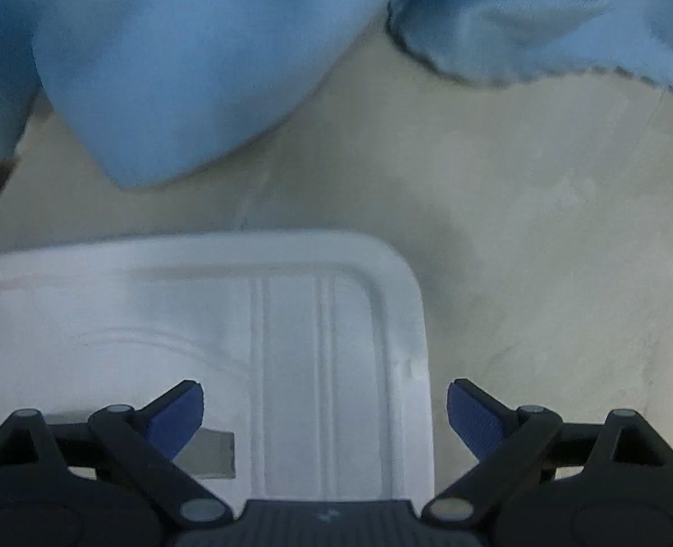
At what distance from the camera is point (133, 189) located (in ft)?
0.856

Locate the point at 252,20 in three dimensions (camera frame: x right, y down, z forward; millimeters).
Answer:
(-46, -142, 204)

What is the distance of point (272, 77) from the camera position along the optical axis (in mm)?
238

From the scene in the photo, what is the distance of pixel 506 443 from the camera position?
0.251ft

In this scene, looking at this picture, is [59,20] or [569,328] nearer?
[569,328]

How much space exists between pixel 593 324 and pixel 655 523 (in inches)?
8.37

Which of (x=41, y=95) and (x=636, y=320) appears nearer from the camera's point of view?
(x=636, y=320)

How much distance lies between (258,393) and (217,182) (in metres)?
0.136

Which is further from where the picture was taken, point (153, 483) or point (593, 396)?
point (593, 396)

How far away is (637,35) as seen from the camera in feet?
0.935

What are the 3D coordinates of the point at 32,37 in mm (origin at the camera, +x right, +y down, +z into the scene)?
(-291, -232, 284)

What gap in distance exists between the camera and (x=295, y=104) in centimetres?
27.1

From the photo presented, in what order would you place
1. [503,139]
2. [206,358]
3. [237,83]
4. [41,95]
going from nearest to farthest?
[206,358] < [237,83] < [503,139] < [41,95]

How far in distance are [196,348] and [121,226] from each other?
0.105 m

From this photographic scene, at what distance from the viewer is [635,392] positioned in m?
0.209

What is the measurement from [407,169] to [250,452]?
18.8cm

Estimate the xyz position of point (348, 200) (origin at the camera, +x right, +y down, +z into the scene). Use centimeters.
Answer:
(0.7, -4.4, 25.4)

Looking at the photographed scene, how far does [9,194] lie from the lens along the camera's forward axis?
26.5cm

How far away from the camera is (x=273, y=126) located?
0.273 metres

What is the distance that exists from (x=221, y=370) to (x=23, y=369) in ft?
0.450

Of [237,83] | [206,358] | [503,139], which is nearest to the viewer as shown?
[206,358]

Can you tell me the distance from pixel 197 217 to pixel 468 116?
0.641 feet

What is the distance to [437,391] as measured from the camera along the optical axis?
215mm
